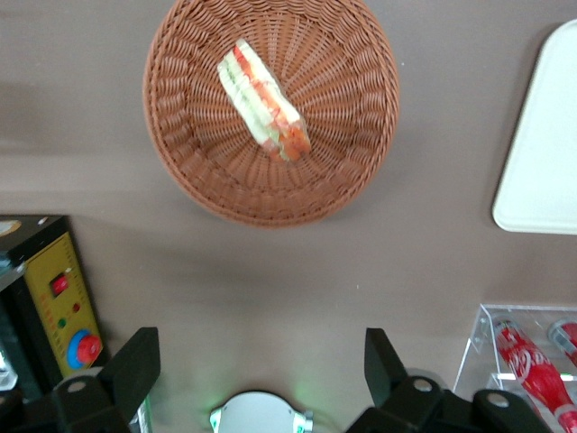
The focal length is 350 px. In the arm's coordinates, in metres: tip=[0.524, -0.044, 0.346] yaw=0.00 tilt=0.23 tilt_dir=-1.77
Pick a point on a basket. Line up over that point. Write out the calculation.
Basket: pixel (179, 136)
Going straight down, the gripper lands at: (291, 166)
Error right in the image ≈ -0.140 m
Error up in the image ≈ 0.042 m
Image right, in the arm's axes = (cos(yaw), sin(yaw)) = (cos(0.00), sin(0.00)) = (1.000, 0.000)
Image up, in the arm's axes = (-sin(yaw), cos(yaw)) = (0.000, 1.000)
Move = error right × image right + error up × image up = -0.140 × (1.000, 0.000) + 0.042 × (0.000, 1.000) = (-0.140, 0.042) m
Goal = tip + move = (0.524, -0.044) + (-0.140, 0.042) = (0.384, -0.002) m
Distance to move = √((-0.140)² + 0.042²) = 0.146 m
Lined up already (within 0.02 m)? 0.146 ≥ 0.02, so no
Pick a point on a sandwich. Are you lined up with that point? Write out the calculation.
Sandwich: pixel (264, 100)
Going straight down, the gripper lands at: (291, 166)
Error right in the image ≈ -0.023 m
Error up in the image ≈ 0.089 m
Image right, in the arm's axes = (cos(yaw), sin(yaw)) = (cos(0.00), sin(0.00)) = (1.000, 0.000)
Image up, in the arm's axes = (-sin(yaw), cos(yaw)) = (0.000, 1.000)
Move = error right × image right + error up × image up = -0.023 × (1.000, 0.000) + 0.089 × (0.000, 1.000) = (-0.023, 0.089) m
Goal = tip + move = (0.524, -0.044) + (-0.023, 0.089) = (0.501, 0.045) m
Distance to move = √((-0.023)² + 0.089²) = 0.092 m
Lined up (within 0.02 m)? 0.092 ≥ 0.02, so no
